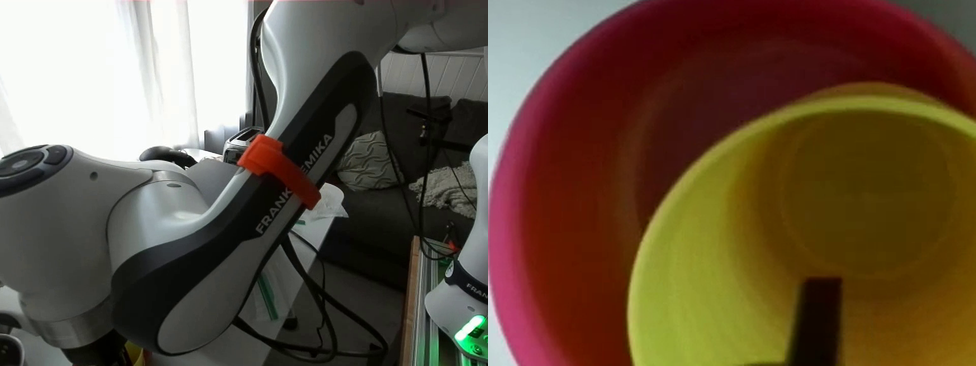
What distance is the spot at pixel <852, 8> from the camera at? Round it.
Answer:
19 centimeters
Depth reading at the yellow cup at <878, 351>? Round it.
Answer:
22 centimeters
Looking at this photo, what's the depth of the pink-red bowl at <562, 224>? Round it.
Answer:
22 centimeters
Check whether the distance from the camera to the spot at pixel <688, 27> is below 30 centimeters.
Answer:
yes
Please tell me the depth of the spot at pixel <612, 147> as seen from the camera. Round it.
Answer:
23 centimeters
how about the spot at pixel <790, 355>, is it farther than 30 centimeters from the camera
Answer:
no
